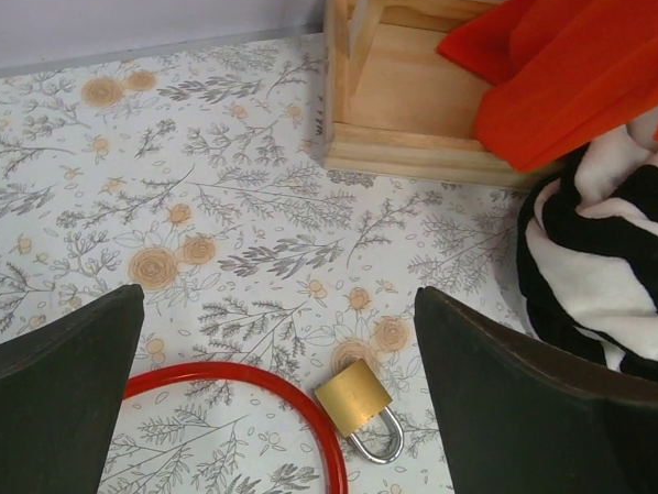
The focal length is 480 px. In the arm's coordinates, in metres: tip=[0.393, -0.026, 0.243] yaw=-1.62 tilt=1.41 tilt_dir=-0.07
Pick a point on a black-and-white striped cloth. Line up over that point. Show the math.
Black-and-white striped cloth: at (635, 227)
Where the gripper would land: (246, 419)
Gap right in the image ≈ 0.277 m
Gap up in the image ≈ 0.121 m
Image right, in the arm's axes = (cos(yaw), sin(yaw)) = (cos(-1.62), sin(-1.62)) = (-0.049, -0.999)
Image up, in the arm's axes = (-sin(yaw), cos(yaw)) = (0.999, -0.049)
Move = gap right × image right + gap up × image up = 0.277 × (-0.049, -0.999) + 0.121 × (0.999, -0.049) = (0.107, -0.283) m
Target = tip + move = (0.393, -0.026) + (0.107, -0.283) = (0.500, -0.309) m
Length of the move = √(0.107² + (-0.283)²) = 0.303 m
Lined up already (within 0.02 m)? 0.303 ≥ 0.02, so no
